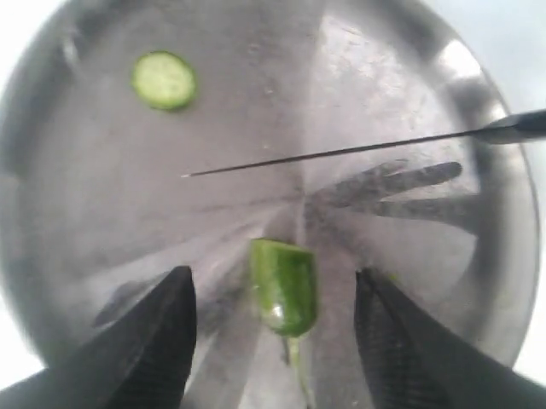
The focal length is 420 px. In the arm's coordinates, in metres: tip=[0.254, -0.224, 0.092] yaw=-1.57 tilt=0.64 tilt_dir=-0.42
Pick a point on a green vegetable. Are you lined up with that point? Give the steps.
Green vegetable: pixel (164, 80)
Spot straight below the gripper: (229, 290)
Error right in the image ≈ -0.033 m
Error up in the image ≈ 0.090 m
Image right, in the arm's axes = (cos(yaw), sin(yaw)) = (cos(-1.57), sin(-1.57)) = (0.001, -1.000)
Image up, in the arm's axes = (-sin(yaw), cos(yaw)) = (1.000, 0.001)
Move = error right · image right + error up · image up = -0.033 · (0.001, -1.000) + 0.090 · (1.000, 0.001) = (0.090, 0.033) m
Target = tip + move = (0.254, -0.224) + (0.090, 0.033) = (0.344, -0.191) m
Length of the move = √(0.090² + 0.033²) = 0.096 m
Lined up (within 0.02 m)? 0.096 ≥ 0.02, so no
